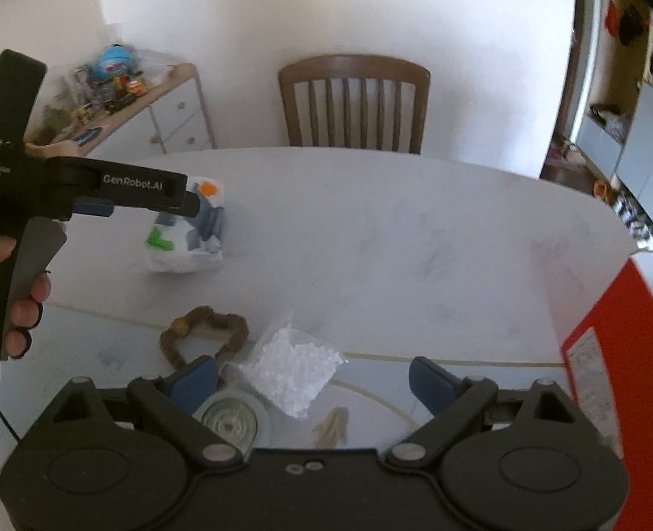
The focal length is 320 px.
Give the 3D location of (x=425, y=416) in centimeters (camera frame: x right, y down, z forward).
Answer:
(6.7, 9.9, 18.9)

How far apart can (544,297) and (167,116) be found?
100.0cm

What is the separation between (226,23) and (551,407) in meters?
1.16

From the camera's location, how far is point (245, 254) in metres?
0.30

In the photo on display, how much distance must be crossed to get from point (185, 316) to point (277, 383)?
103mm

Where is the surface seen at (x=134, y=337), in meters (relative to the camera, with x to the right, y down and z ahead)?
(-0.167, 0.061, 0.240)

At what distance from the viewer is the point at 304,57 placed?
87.7 centimetres

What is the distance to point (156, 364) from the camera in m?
0.22

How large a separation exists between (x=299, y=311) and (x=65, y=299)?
0.27 metres

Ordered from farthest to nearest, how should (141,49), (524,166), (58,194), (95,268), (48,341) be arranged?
(524,166) → (141,49) → (95,268) → (48,341) → (58,194)

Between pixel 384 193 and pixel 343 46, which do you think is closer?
pixel 384 193

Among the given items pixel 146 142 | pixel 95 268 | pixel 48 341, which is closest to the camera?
pixel 48 341

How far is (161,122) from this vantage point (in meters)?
0.79

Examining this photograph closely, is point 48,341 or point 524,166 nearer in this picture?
point 48,341

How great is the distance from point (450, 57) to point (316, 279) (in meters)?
0.95

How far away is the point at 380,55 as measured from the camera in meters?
0.80

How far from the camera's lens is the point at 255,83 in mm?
957

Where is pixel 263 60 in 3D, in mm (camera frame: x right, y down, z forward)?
(-199, -680, 892)

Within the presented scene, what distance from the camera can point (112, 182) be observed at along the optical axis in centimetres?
14.1

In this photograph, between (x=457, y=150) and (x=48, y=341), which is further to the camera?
(x=457, y=150)

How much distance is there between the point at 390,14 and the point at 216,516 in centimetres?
108.2

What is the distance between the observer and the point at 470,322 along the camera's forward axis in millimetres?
237

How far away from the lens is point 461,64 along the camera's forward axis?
0.82m
